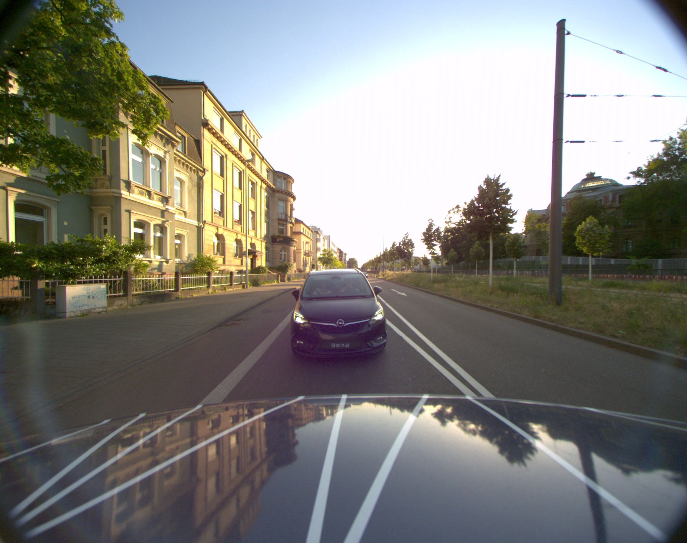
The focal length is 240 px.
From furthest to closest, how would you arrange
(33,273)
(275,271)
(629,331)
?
(275,271) > (33,273) > (629,331)

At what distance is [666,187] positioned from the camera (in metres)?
42.8

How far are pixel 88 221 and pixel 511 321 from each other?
58.3 ft

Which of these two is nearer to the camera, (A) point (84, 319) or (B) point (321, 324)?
(B) point (321, 324)

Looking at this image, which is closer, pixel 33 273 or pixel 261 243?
pixel 33 273

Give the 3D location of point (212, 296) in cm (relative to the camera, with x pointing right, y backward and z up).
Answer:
(-787, -1438, -129)

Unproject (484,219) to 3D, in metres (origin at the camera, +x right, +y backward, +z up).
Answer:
(7.04, -12.12, 2.74)

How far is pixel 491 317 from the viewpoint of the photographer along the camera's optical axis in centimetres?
787

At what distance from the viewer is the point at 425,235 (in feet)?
71.3

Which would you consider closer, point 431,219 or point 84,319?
point 84,319

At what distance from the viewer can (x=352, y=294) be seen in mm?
6115

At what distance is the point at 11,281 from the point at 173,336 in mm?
5617

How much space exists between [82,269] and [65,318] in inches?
72.1

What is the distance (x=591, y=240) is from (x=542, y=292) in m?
16.8

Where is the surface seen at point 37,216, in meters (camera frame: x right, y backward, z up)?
(-12.42, -9.74, 2.33)

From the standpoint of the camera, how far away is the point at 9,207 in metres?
8.73

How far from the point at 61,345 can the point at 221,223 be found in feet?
62.2

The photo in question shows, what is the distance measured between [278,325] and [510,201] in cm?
1194

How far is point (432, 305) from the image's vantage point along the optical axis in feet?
34.9

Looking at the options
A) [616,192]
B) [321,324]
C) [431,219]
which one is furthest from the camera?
[616,192]

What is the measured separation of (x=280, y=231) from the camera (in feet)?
138

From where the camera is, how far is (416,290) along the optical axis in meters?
17.6

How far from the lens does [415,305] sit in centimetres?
1076
